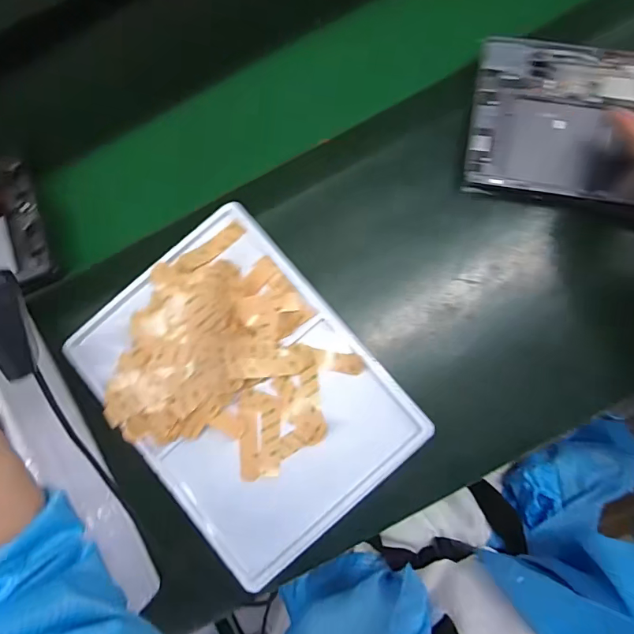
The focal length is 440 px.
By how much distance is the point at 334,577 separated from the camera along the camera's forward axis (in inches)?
18.59

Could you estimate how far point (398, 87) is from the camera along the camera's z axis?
0.680 m

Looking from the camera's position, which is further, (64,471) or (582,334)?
(582,334)

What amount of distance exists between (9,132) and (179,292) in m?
0.351

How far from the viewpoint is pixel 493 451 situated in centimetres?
46.1

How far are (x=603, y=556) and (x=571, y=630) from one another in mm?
53

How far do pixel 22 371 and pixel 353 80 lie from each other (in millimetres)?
626

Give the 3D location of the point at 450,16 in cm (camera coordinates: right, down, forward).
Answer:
(18.9, -42.5, 62.1)

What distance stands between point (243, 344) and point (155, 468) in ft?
0.509

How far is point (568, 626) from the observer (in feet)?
0.809

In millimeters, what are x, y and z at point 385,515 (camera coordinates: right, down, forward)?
(70, 204, 452)

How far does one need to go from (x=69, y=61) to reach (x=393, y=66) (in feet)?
1.506

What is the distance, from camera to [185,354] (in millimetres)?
451

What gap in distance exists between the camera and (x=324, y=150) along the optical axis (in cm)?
49.0

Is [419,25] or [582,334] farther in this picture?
[419,25]

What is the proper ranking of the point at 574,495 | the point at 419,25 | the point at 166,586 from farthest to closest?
the point at 419,25, the point at 574,495, the point at 166,586

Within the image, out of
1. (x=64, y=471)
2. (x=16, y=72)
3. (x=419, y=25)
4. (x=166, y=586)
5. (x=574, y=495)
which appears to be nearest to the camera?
(x=64, y=471)

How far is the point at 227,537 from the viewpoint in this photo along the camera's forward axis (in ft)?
1.451

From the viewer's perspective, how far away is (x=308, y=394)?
452mm

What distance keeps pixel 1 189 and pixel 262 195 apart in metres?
0.301

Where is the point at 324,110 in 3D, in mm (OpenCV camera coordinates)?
(12, -335, 713)

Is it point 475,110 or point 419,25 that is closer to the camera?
point 475,110

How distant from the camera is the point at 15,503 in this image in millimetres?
298
